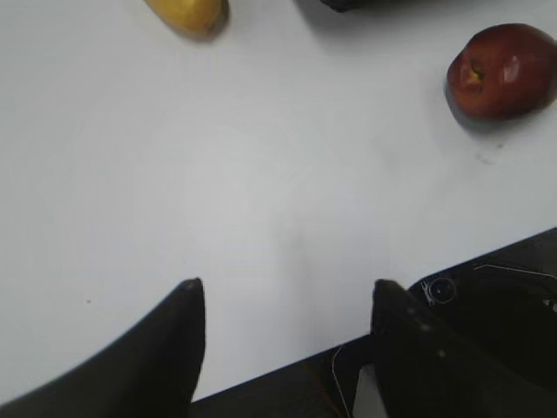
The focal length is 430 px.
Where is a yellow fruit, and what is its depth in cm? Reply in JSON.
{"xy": [190, 13], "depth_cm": 34.8}
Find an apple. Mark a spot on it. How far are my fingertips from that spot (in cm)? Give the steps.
Where the fingertips would meet: pixel (288, 321), depth ≈ 12.0 cm
Apple: pixel (503, 69), depth ≈ 29.5 cm
Forward = object depth - fingertip depth = 29.5 - 12.0 = 17.5 cm
Right of the fingertips ≈ 15.1 cm
Down from the fingertips ≈ -12.1 cm
Straight-line distance = √(forward² + right² + down²) = √(17.5² + 15.1² + (-12.1)²) = 26.1 cm
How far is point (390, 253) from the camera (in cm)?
33.4
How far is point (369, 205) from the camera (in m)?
0.34
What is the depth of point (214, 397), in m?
0.33
